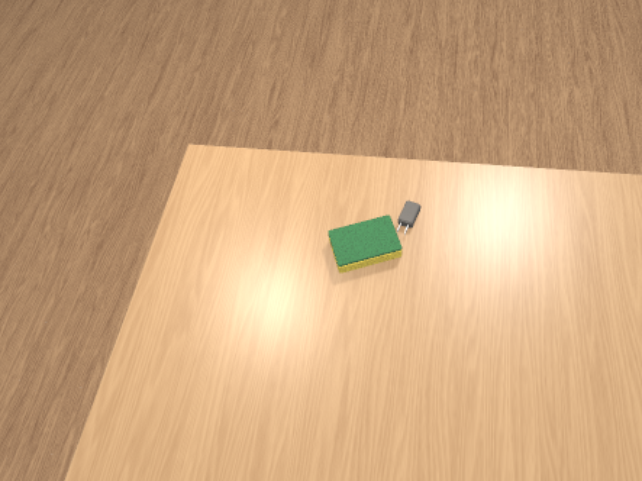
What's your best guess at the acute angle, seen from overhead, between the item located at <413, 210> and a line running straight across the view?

65°

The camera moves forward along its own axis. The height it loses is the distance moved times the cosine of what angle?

32°

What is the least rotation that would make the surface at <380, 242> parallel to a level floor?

0°

